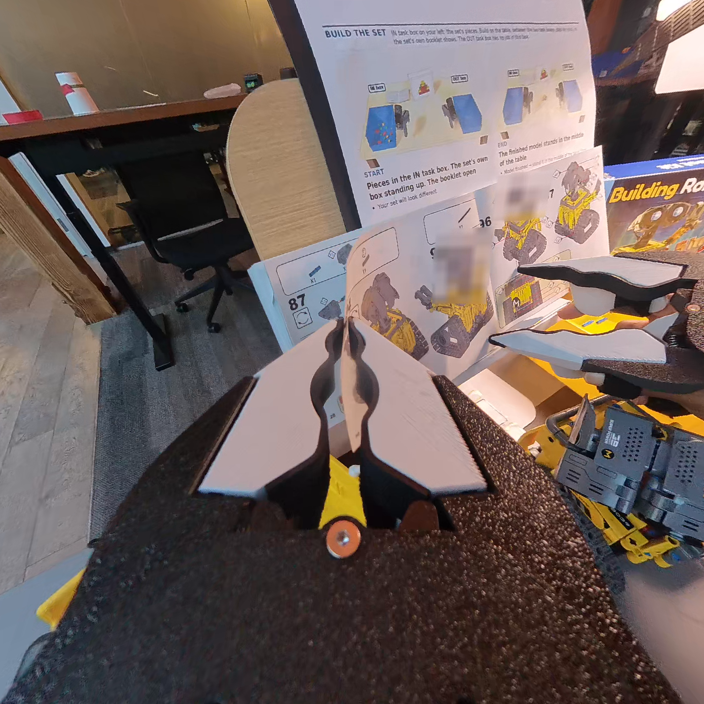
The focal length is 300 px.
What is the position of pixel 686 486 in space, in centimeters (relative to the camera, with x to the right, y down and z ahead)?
(19.4, 7.8, 17.2)

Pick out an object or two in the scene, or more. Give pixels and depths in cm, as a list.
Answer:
- large printed sheet (438, 114): 21.1 cm
- white stand (263, 289): 17.7 cm

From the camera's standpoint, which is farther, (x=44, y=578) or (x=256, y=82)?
(x=256, y=82)

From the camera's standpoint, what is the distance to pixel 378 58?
188 millimetres

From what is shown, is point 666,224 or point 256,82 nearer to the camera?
point 666,224

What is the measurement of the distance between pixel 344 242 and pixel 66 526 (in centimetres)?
142.7

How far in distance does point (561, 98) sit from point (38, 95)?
3.536m

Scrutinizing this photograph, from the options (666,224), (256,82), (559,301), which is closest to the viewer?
(559,301)

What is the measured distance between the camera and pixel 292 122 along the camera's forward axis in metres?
0.173

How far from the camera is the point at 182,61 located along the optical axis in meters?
2.392

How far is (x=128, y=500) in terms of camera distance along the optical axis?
0.202 feet

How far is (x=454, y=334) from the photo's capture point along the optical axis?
0.756 ft

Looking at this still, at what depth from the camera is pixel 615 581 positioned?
23.6 centimetres

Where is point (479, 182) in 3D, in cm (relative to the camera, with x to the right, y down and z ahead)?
(10.3, -13.6, 23.7)

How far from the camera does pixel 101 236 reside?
2.694m

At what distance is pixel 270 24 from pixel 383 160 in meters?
3.589

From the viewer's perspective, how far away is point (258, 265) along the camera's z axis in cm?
17.1

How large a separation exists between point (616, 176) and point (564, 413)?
0.354 meters
